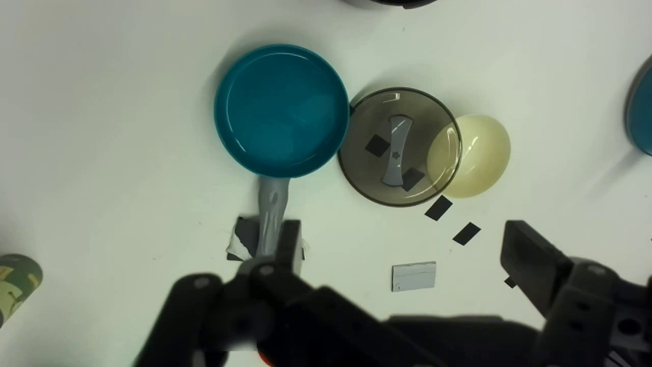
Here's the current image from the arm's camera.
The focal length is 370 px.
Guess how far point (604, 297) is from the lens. 9.7 centimeters
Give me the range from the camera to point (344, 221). 39.3 centimeters
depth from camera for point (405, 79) 34.6 centimeters
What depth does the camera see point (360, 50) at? 33.1 centimeters
